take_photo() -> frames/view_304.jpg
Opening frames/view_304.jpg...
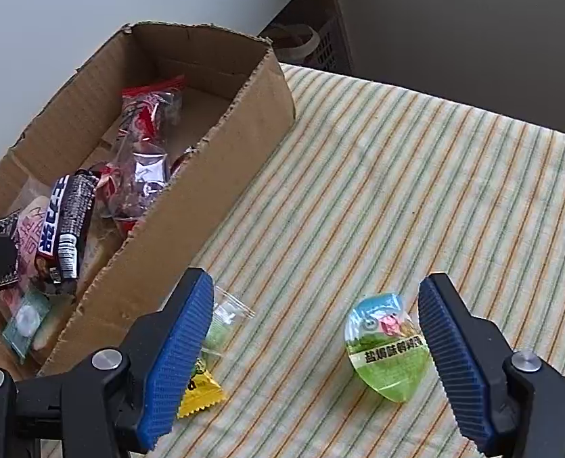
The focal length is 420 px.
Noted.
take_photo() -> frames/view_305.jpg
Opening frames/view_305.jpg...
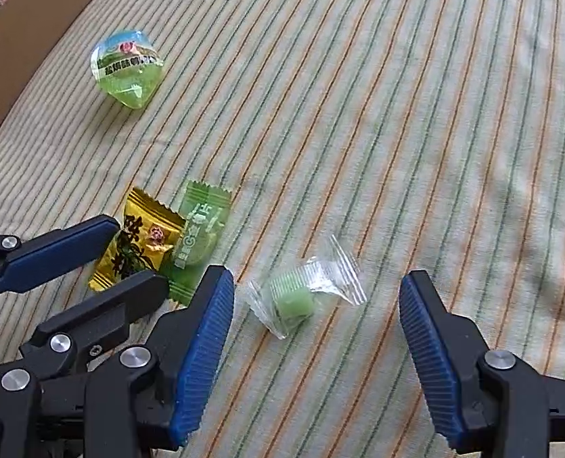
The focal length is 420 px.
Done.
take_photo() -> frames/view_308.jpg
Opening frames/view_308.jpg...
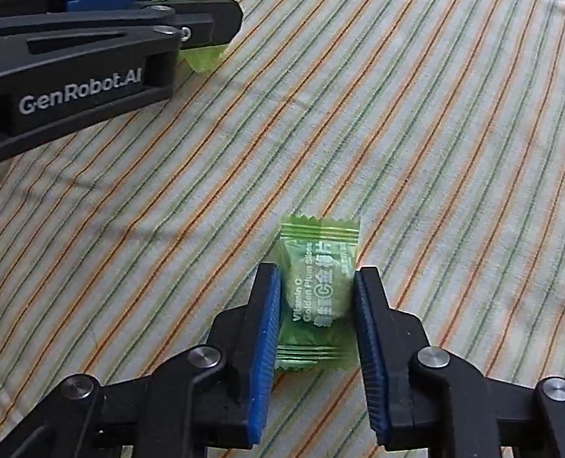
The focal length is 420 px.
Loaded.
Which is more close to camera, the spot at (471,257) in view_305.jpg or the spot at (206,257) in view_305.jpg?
the spot at (471,257) in view_305.jpg
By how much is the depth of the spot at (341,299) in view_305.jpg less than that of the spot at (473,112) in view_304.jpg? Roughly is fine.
10 cm
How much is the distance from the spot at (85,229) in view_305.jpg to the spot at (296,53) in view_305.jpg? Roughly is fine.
12 cm
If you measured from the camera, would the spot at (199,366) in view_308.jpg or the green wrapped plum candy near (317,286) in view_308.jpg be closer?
the spot at (199,366) in view_308.jpg
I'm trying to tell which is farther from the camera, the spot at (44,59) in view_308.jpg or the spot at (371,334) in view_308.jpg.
the spot at (371,334) in view_308.jpg
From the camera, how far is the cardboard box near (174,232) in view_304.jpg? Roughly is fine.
21 cm
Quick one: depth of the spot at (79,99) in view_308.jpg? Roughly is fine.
8 cm
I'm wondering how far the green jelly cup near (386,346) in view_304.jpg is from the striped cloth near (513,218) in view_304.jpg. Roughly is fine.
10 cm
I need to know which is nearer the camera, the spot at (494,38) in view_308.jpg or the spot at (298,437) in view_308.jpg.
the spot at (298,437) in view_308.jpg
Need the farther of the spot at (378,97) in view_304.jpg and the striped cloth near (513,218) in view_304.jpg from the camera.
the spot at (378,97) in view_304.jpg
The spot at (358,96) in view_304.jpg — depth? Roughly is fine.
27 cm
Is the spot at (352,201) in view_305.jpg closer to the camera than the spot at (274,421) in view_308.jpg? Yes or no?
no
